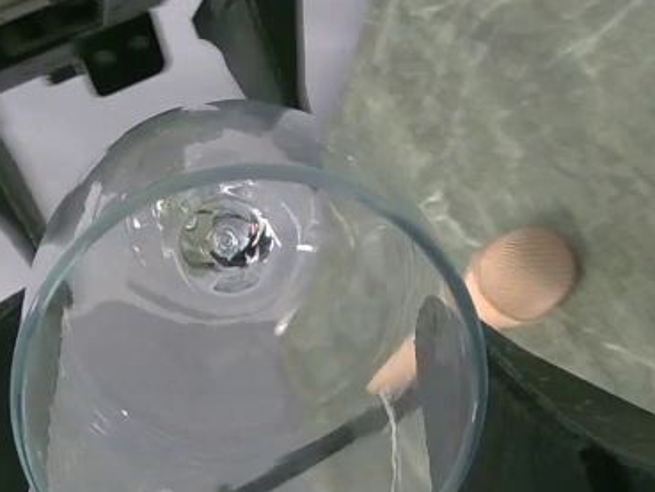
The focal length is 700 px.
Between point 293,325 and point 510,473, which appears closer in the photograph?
point 510,473

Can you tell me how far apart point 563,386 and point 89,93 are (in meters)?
0.575

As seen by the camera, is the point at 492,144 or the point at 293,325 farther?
the point at 492,144

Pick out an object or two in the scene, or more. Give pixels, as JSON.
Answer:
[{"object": "wine glass", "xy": [238, 402]}]

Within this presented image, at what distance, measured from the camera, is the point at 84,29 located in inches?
9.27

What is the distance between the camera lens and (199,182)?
9.4cm

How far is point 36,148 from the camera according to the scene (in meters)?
0.623

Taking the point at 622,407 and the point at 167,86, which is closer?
the point at 622,407

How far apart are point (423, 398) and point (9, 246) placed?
691 mm

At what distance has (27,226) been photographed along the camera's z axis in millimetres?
197

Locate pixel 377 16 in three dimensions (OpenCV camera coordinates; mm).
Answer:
(40, -186, 565)

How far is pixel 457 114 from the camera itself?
0.469 metres

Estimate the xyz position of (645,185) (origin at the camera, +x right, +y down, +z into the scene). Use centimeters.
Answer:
(14.7, -2.8, 33.4)

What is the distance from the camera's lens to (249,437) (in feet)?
0.403

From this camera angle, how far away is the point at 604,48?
13.83 inches

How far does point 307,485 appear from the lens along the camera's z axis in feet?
0.385

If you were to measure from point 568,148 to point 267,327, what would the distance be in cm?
29.2

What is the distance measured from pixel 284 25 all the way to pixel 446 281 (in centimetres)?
13.4
